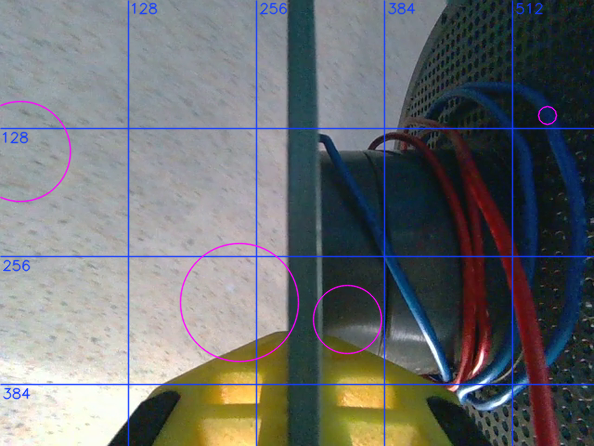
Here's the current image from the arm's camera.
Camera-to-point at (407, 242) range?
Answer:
11.9 cm
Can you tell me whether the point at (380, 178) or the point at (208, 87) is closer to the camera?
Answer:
the point at (380, 178)
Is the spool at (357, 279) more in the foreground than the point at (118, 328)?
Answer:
yes
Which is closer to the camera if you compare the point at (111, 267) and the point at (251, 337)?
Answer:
the point at (111, 267)
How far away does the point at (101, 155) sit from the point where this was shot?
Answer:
25.5 cm
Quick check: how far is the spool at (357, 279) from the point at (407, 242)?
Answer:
2.1 cm
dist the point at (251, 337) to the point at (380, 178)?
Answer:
29.1 cm
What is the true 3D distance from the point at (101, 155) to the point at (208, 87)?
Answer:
9.7 cm
